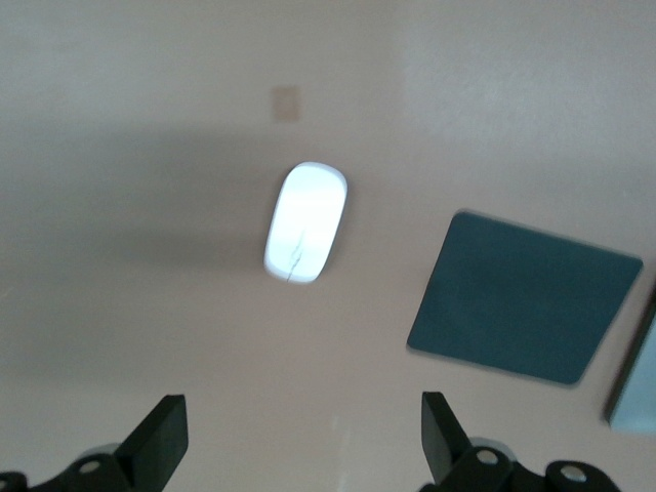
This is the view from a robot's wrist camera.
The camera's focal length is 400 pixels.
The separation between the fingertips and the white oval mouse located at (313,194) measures 234 millimeters.
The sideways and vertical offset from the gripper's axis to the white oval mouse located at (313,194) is 7 millimeters left and 96 millimeters up.
